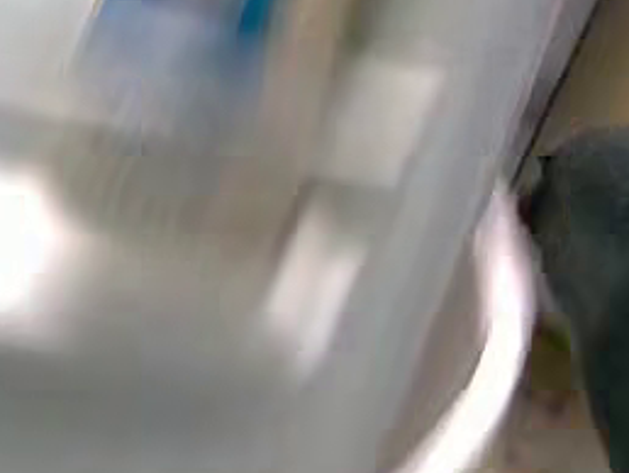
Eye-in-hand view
The distance between the camera and pixel x=242, y=259 comes out to 7.6 in.
From the viewpoint of this photo, pixel x=240, y=120 is 7.2 in away.
In camera coordinates, pixel x=110, y=262 has a depth of 7.4 in.
Going straight from pixel x=240, y=120 to pixel x=110, y=262 covers 1.4 in.
